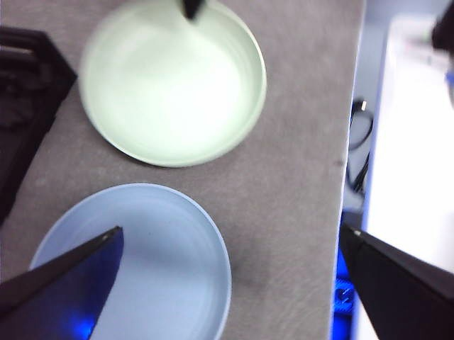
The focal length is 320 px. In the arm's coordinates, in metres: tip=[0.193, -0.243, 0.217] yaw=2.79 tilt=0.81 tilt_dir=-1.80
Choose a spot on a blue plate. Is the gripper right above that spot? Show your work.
Blue plate: at (163, 261)
Going straight down, the gripper lands at: (260, 287)
Error right in the image ≈ -0.098 m
Error up in the image ≈ 0.027 m
Image right, in the arm's axes = (cos(yaw), sin(yaw)) = (cos(2.79), sin(2.79)) = (-0.939, 0.344)
Image up, in the arm's axes = (-sin(yaw), cos(yaw)) = (-0.344, -0.939)
Move = error right × image right + error up × image up = -0.098 × (-0.939, 0.344) + 0.027 × (-0.344, -0.939) = (0.083, -0.059) m
Target = tip + move = (0.193, -0.243) + (0.083, -0.059) = (0.276, -0.302) m
Distance to move = √(0.083² + (-0.059)²) = 0.102 m
Lined up (within 0.02 m)? 0.102 ≥ 0.02, so no
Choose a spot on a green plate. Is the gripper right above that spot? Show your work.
Green plate: at (172, 81)
Going straight down, the gripper lands at: (260, 287)
Error right in the image ≈ -0.104 m
Error up in the image ≈ 0.258 m
Image right, in the arm's axes = (cos(yaw), sin(yaw)) = (cos(2.79), sin(2.79)) = (-0.939, 0.344)
Image up, in the arm's axes = (-sin(yaw), cos(yaw)) = (-0.344, -0.939)
Move = error right × image right + error up × image up = -0.104 × (-0.939, 0.344) + 0.258 × (-0.344, -0.939) = (0.009, -0.278) m
Target = tip + move = (0.193, -0.243) + (0.009, -0.278) = (0.202, -0.521) m
Distance to move = √(0.009² + (-0.278)²) = 0.278 m
Lined up (within 0.02 m)? 0.278 ≥ 0.02, so no
